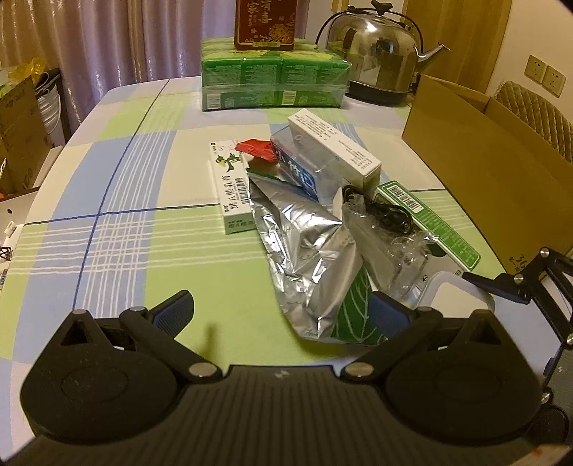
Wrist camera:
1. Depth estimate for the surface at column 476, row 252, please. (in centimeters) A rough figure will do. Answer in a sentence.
The estimated depth of the surface at column 476, row 252 from the camera is 18 centimeters.
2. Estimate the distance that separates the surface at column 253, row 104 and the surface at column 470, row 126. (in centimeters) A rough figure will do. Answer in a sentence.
The surface at column 470, row 126 lies at a distance from the surface at column 253, row 104 of about 34 centimeters.
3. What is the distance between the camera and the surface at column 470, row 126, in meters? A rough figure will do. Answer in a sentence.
The surface at column 470, row 126 has a depth from the camera of 0.26 meters.
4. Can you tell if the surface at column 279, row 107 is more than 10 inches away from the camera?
Yes.
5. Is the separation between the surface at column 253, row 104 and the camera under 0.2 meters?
No.
